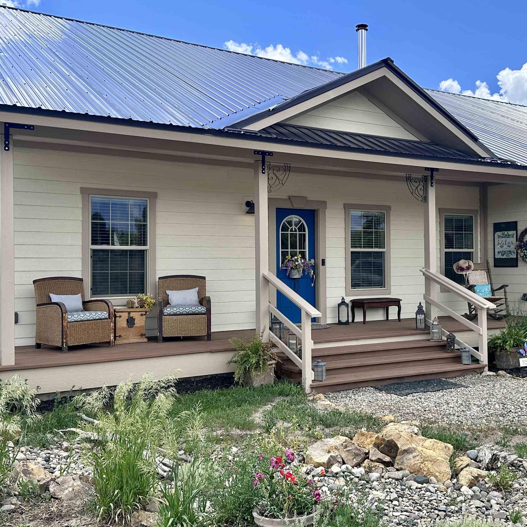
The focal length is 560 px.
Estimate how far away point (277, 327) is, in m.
6.871
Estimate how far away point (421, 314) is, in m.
7.941
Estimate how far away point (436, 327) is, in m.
7.754
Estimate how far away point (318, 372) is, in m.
6.336
